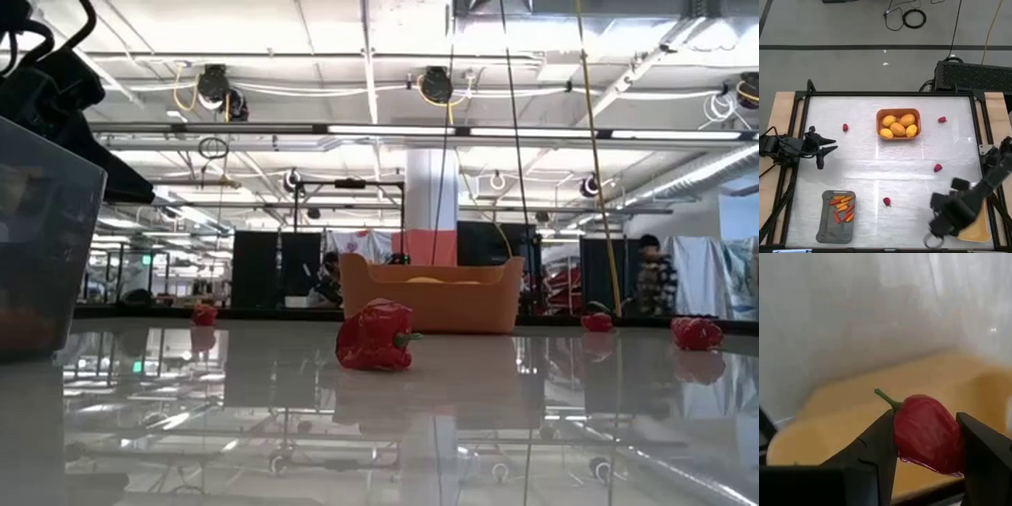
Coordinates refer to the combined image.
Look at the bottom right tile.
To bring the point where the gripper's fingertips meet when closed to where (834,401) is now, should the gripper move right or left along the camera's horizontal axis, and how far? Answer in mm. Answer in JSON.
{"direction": "left", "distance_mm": 63}

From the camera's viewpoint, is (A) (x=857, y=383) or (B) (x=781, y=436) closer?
(B) (x=781, y=436)

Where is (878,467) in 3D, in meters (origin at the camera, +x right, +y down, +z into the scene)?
(-0.002, 0.024, 0.063)

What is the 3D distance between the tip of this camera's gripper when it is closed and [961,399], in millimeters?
154

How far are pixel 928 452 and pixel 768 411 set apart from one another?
0.670 ft

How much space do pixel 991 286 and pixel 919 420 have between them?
0.18 metres

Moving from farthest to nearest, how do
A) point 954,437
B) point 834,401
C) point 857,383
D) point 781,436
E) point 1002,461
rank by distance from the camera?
point 857,383, point 834,401, point 781,436, point 954,437, point 1002,461

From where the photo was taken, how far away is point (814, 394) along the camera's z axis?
22.7 cm

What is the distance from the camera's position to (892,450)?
0.08 meters

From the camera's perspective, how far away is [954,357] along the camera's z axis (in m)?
0.21

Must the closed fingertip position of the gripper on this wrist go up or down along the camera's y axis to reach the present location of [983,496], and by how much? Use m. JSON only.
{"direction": "down", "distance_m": 0.021}

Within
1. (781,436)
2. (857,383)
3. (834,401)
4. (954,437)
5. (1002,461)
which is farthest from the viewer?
(857,383)

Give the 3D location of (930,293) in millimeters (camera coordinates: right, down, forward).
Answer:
(41, -78, 203)

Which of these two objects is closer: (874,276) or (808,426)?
(808,426)

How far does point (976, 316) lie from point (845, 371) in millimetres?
139

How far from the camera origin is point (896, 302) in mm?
204

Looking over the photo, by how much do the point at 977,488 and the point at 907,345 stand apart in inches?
6.35

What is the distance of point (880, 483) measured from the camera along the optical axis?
0.217 ft

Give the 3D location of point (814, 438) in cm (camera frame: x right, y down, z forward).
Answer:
(-7.1, 6.0, 24.1)

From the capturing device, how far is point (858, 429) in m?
0.26

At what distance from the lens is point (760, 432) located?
0.25 metres

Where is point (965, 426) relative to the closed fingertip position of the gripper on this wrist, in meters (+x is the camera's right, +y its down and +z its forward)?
(0.009, 0.000, -0.020)

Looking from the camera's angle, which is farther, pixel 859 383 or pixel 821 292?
pixel 859 383

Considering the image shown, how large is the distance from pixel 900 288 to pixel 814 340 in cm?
8.9

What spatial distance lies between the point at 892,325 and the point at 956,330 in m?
0.06

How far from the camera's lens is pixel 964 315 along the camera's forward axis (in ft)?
0.70

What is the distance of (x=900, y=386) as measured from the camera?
0.591 feet
